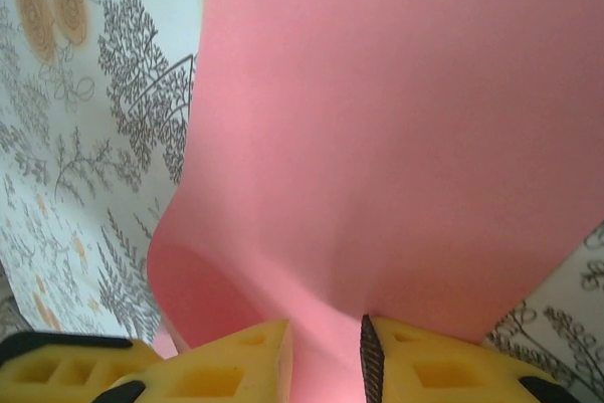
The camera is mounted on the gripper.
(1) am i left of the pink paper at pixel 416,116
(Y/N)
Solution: Y.
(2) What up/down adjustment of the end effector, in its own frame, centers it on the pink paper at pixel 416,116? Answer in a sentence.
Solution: Relative to where the jaws point in the wrist view, the pink paper at pixel 416,116 is 53 millimetres up.
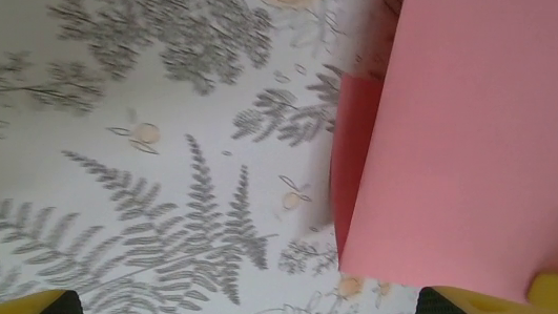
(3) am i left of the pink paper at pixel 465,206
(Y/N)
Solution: Y.
